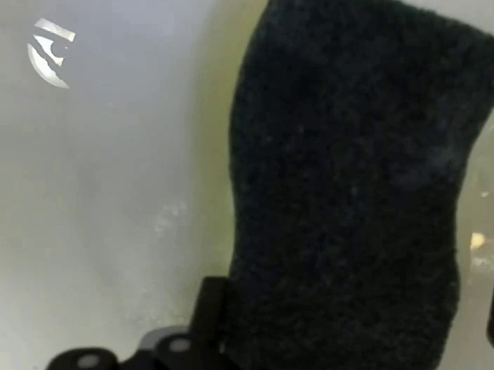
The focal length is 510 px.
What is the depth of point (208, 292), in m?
0.145
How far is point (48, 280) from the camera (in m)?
0.165
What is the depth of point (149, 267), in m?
0.166
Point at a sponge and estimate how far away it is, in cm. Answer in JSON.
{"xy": [375, 80], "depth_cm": 13.5}
